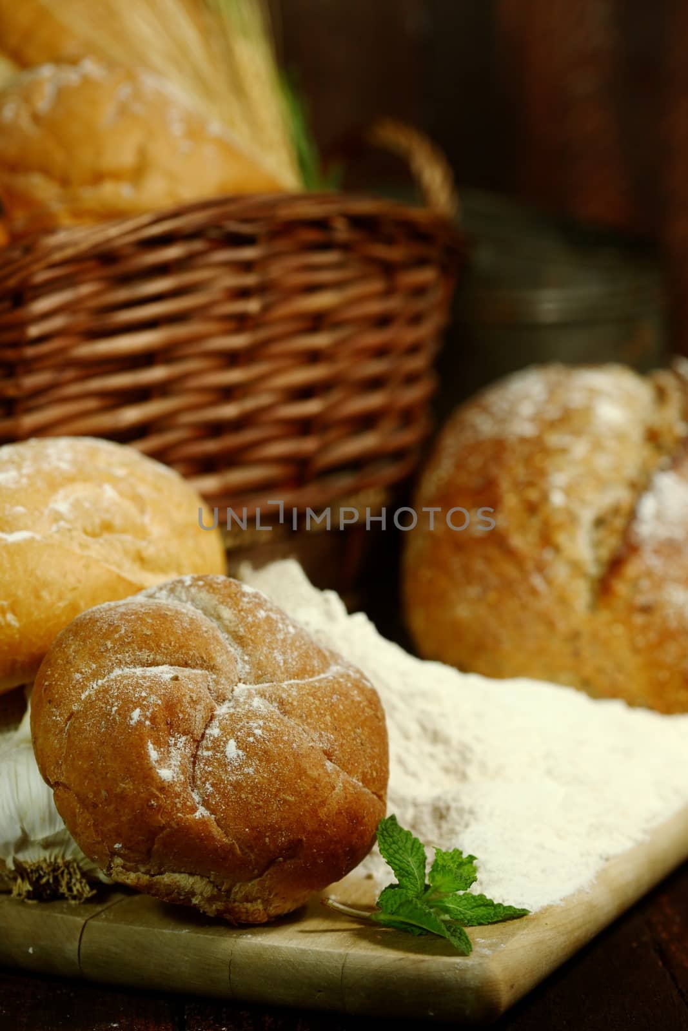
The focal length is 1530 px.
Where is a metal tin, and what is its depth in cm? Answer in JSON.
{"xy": [548, 298], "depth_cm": 72.3}
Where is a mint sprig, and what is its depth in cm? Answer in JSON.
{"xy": [432, 894], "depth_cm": 41.0}
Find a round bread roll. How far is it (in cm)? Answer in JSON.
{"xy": [211, 750], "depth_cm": 40.1}
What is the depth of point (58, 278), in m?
0.52
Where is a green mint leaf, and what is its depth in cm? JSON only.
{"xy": [476, 910], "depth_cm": 40.7}
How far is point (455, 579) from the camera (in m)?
0.60
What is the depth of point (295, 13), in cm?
90.5
